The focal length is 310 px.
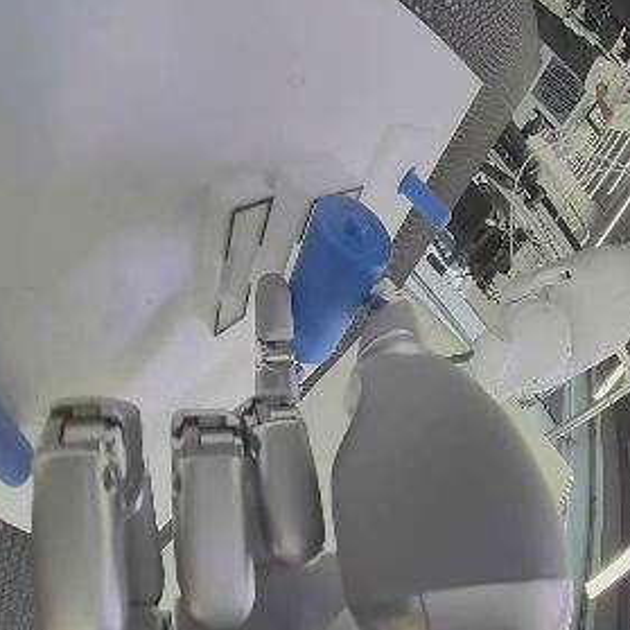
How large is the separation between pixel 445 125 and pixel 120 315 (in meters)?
0.262

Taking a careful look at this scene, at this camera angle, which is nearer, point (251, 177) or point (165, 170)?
point (165, 170)

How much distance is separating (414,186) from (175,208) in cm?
18.3

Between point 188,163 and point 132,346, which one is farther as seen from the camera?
point 132,346

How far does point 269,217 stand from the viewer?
0.115 metres

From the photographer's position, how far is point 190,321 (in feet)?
0.438

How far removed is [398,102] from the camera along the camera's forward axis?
0.155 metres

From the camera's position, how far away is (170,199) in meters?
0.087

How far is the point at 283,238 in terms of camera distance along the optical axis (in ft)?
0.415

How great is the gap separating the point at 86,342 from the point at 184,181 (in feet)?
0.174

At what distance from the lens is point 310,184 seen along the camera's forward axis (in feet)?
0.395

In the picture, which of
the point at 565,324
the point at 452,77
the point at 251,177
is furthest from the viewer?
the point at 565,324

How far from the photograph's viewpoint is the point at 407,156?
21.3 cm

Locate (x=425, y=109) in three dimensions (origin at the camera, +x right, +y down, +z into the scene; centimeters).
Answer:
(7.3, -11.5, 18.6)

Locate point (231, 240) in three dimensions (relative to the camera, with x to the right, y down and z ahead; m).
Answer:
(-0.029, -0.021, 0.103)

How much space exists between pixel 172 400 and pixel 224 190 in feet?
0.355

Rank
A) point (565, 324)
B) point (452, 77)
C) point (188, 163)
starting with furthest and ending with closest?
point (565, 324) > point (452, 77) > point (188, 163)

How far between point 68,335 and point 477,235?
1.814m

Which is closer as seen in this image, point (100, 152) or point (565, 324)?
point (100, 152)

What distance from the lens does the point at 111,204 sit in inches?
2.77

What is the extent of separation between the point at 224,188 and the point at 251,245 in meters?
0.022

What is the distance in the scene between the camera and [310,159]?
13.1 cm

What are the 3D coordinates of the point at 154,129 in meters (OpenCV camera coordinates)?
(-0.041, -0.039, 0.069)
